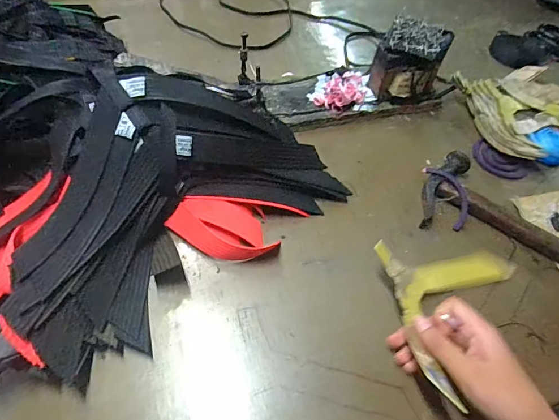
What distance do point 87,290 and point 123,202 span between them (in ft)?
0.300

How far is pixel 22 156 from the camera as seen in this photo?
0.413m

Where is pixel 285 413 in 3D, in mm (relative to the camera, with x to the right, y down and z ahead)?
(5, 180, 322)

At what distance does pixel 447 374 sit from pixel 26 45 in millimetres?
625

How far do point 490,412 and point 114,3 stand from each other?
0.868 m

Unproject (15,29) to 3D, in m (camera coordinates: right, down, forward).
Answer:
(-0.362, -0.247, 0.506)

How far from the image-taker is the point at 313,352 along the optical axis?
354mm

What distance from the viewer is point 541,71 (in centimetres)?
62.2

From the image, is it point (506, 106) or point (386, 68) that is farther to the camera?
point (506, 106)

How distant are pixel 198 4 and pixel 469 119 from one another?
569 millimetres

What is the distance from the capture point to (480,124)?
549 mm

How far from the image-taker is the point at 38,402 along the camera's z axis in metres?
0.320

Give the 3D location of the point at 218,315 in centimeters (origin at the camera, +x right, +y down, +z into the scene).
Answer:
(-6.2, 10.7, 37.1)

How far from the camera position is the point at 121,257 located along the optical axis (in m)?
0.378

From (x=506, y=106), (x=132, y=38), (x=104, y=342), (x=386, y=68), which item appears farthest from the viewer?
(x=132, y=38)

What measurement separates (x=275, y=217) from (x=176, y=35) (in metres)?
0.438

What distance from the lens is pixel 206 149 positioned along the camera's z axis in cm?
41.3

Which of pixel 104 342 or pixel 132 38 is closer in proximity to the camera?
pixel 104 342

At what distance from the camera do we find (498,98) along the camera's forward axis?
0.581 meters

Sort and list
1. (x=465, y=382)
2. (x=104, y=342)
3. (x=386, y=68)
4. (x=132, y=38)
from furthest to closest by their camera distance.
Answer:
(x=132, y=38), (x=386, y=68), (x=104, y=342), (x=465, y=382)

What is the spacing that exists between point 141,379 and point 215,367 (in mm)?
67

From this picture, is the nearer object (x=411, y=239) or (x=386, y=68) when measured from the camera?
(x=411, y=239)

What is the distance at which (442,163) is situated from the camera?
0.497m
